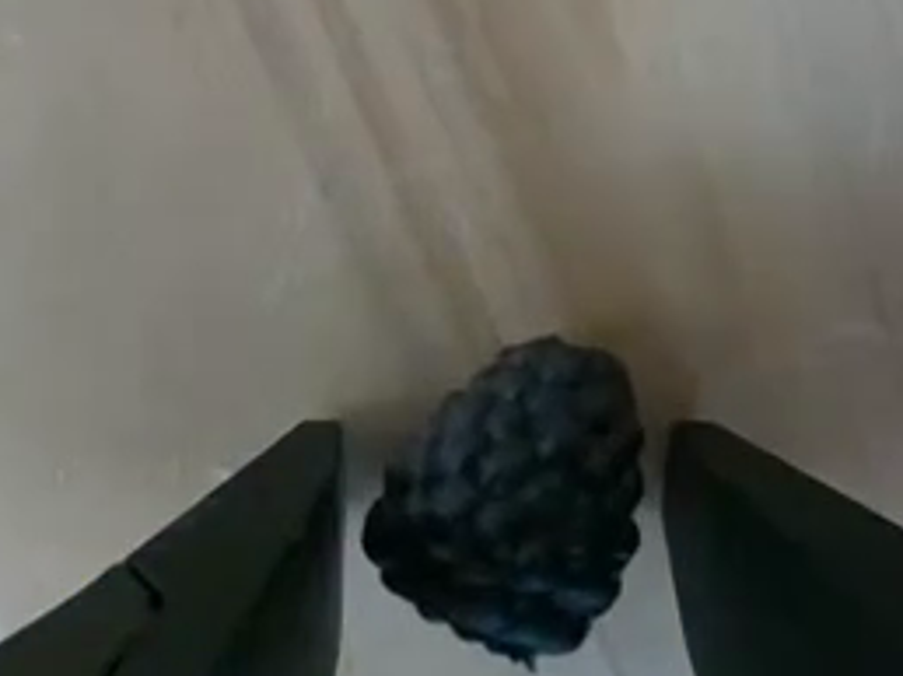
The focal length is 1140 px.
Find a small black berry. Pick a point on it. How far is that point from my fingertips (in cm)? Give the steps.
Where the fingertips would meet: pixel (530, 483), depth ≈ 11.0 cm
Small black berry: pixel (512, 495), depth ≈ 9.9 cm
Forward = object depth − fingertip depth = 9.9 − 11.0 = -1.1 cm
Right of the fingertips ≈ -0.2 cm
Down from the fingertips ≈ -0.1 cm
Distance = √(forward² + right² + down²) = √((-1.1)² + (-0.2)² + (-0.1)²) = 1.1 cm
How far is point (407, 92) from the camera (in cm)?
10.3
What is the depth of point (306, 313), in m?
0.108
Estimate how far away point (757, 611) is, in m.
0.084
